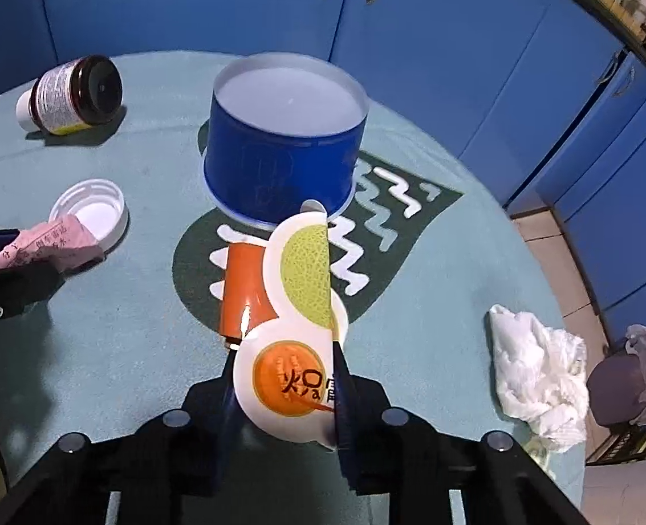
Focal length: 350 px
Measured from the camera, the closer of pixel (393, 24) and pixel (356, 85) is pixel (356, 85).
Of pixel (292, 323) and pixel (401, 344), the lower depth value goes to pixel (292, 323).
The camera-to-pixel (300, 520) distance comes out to 0.106 metres.
